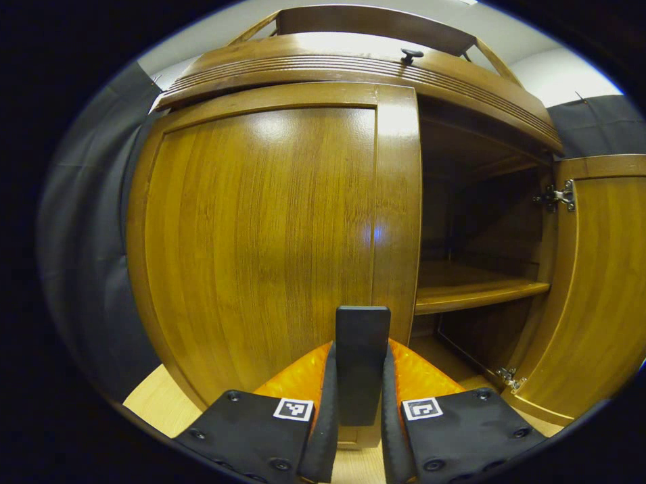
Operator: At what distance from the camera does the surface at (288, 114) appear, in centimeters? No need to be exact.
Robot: Its depth is about 16 cm.
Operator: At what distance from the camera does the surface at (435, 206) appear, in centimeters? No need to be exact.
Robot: Its depth is about 51 cm.
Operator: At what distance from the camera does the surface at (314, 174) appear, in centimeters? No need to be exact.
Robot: Its depth is about 16 cm.
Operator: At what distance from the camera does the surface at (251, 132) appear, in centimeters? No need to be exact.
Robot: Its depth is about 16 cm.
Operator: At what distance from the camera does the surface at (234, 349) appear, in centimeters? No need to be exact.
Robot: Its depth is about 18 cm.
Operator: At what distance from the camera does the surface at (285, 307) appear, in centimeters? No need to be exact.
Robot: Its depth is about 17 cm.
